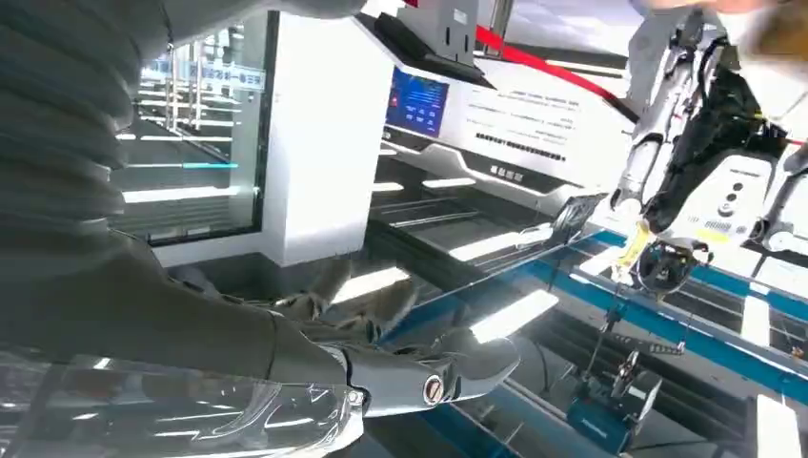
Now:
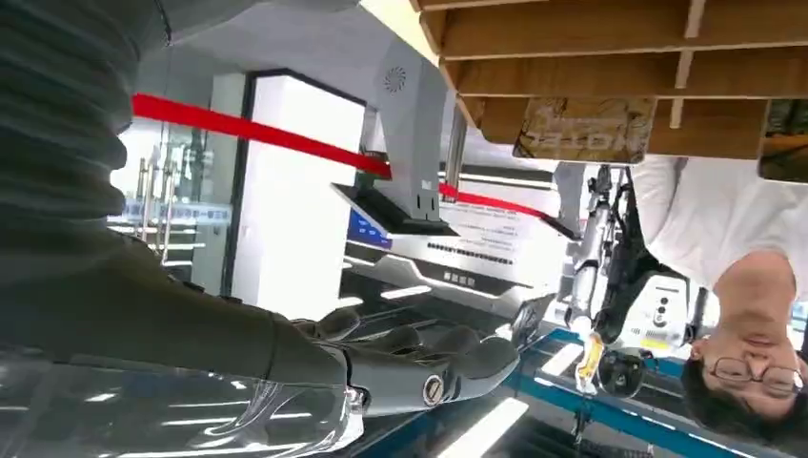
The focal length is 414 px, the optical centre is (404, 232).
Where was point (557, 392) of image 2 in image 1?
[592, 290]
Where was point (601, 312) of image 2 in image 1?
[655, 198]
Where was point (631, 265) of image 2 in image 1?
[704, 143]
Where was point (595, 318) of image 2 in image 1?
[647, 203]
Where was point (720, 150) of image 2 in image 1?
out of view
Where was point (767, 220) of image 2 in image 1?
out of view
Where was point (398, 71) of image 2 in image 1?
out of view
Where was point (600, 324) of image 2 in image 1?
[651, 211]
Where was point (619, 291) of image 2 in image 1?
[683, 173]
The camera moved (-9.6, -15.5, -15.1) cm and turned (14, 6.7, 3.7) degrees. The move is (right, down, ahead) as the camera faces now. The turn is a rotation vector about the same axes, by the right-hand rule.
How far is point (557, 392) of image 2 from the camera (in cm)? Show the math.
Match in image 1: (592, 290)
Lens distortion: small
Without the rotation = (592, 290) rotated by (-14, -6.7, -3.7) degrees = (552, 382)
Parallax in y = 382 - 392 = -10 px
Pixels from centre = 382 - 232 = 150 px
Depth = (focal length × move down - pixels from centre × move ahead) / parallax = (414 × (-15.5) - 150 × (-15.1)) / (-10) = (-6417 - (-2265)) / (-10) = -4152 / (-10) = 415.2 cm
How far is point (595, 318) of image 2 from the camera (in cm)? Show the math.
Match in image 1: (647, 203)
Lens distortion: small
Without the rotation = (647, 203) rotated by (-14, -6.7, -3.7) degrees = (588, 290)
Parallax in y = 290 - 318 = -28 px
Pixels from centre = 290 - 232 = 58 px
Depth = (focal length × move down - pixels from centre × move ahead) / parallax = (414 × (-15.5) - 58 × (-15.1)) / (-28) = (-6417 - (-875.8)) / (-28) = -5541.2 / (-28) = 197.9 cm
